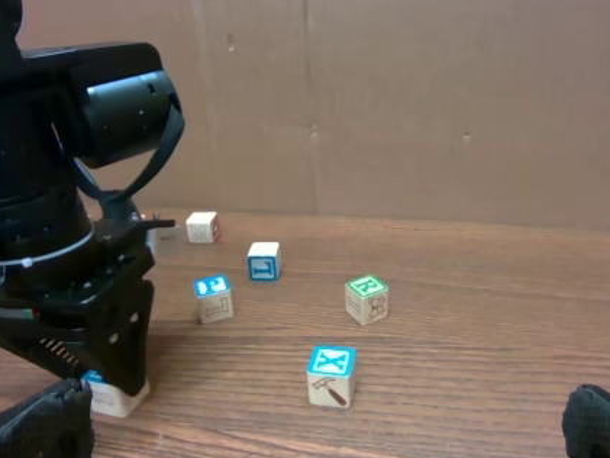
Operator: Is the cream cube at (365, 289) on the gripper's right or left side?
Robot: Right, that's it.
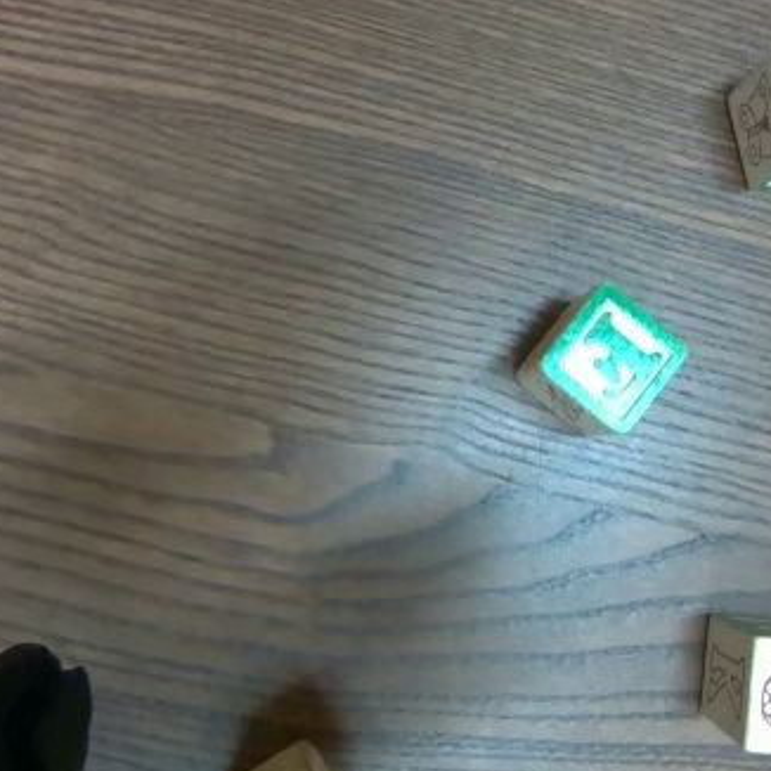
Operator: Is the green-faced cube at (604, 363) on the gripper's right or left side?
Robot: Right, that's it.
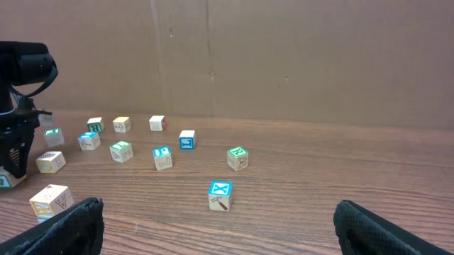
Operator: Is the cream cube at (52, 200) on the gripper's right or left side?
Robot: Left, that's it.
